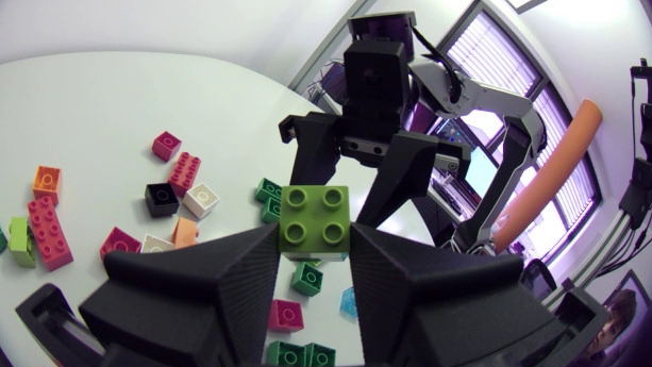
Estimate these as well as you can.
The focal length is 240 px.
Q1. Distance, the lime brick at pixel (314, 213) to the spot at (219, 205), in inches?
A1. about 9.0in

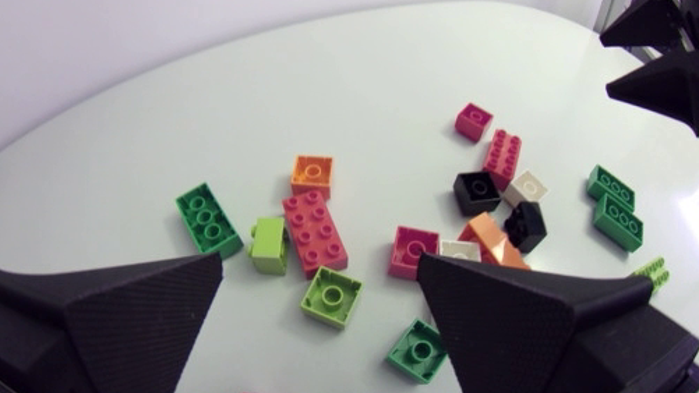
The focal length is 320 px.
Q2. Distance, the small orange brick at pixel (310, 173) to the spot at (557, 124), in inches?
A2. about 12.7in

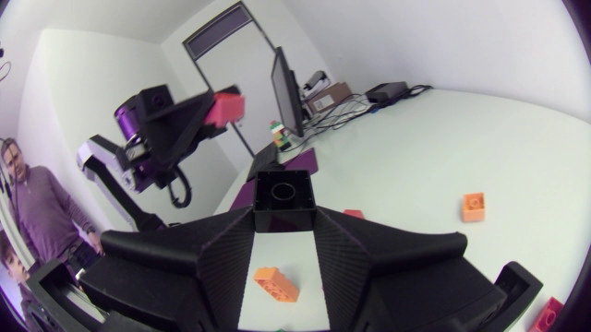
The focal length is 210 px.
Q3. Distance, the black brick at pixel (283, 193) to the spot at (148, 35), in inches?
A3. about 125.6in

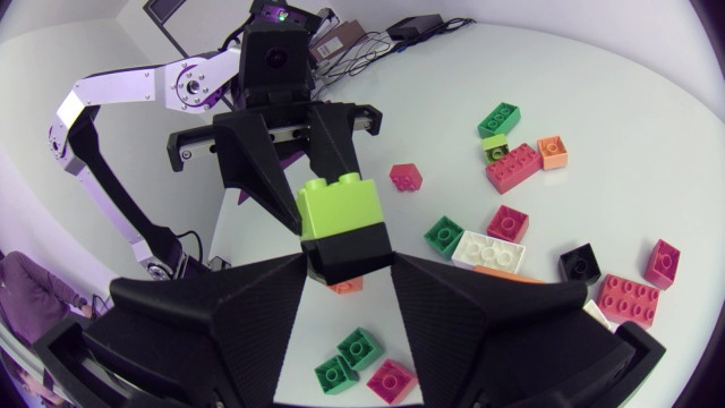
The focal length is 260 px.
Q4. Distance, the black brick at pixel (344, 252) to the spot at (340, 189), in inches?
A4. about 1.0in

